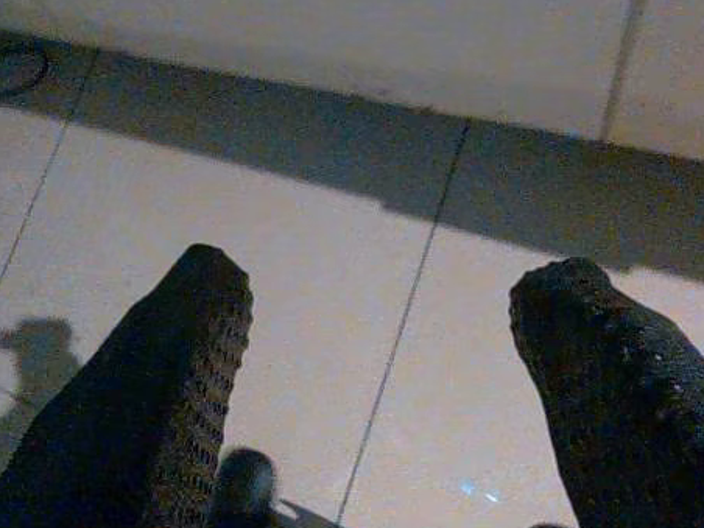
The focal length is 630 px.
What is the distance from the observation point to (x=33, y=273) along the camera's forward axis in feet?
2.76

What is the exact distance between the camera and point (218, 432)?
8.7cm

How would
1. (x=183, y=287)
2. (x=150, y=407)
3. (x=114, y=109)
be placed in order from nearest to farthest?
(x=150, y=407) → (x=183, y=287) → (x=114, y=109)

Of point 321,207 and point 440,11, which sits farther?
point 321,207

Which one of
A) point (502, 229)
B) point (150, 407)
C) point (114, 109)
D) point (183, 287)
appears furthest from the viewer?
point (114, 109)

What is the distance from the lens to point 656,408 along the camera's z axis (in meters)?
0.07

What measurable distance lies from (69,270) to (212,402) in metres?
0.82

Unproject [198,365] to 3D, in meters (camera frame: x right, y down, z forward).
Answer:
(-0.019, 0.012, 0.077)

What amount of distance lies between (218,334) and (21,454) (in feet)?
0.10

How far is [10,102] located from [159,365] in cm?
102.3

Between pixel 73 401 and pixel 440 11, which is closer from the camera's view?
pixel 73 401

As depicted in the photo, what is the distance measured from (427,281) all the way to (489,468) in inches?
7.73

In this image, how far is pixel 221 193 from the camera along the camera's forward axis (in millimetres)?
777

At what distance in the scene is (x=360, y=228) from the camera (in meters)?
0.71

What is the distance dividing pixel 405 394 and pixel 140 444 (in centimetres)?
61.2

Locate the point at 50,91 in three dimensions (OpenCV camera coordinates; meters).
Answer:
(-0.446, -0.256, 0.906)

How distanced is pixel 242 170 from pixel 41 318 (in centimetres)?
33.3

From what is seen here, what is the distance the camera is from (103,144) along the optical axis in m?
0.85

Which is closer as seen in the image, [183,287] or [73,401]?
[73,401]

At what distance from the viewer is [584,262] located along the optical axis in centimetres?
9.7

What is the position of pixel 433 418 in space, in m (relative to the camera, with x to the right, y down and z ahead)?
(0.082, 0.156, 0.646)

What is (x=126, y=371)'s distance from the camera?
71 millimetres

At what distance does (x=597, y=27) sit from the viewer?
381 mm
